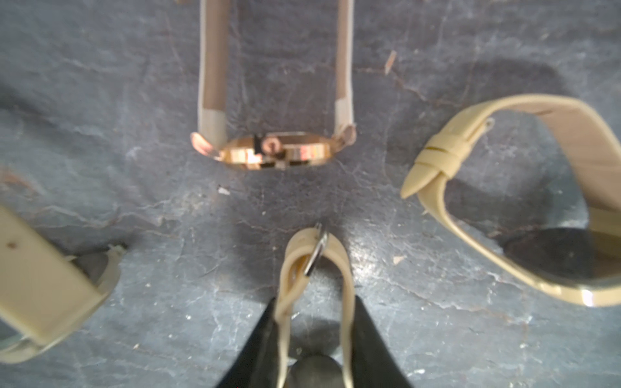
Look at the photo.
### The spot at (227, 309) — depth?
Roughly 9.9 centimeters.

### How far back from the lens is the spot at (458, 163)?
Roughly 6.4 centimeters.

### For the spot at (210, 355) and the spot at (166, 15), which is farther from the camera?
The spot at (210, 355).

### How much extra depth does the spot at (113, 299) have over the spot at (364, 75)?
Roughly 2.4 centimeters.

### Can you tell how far the spot at (372, 191) is from the camera?
Roughly 8.4 centimeters.

### Please estimate how far the spot at (227, 309) lies from the spot at (113, 299).
Roughly 4.8 centimeters.

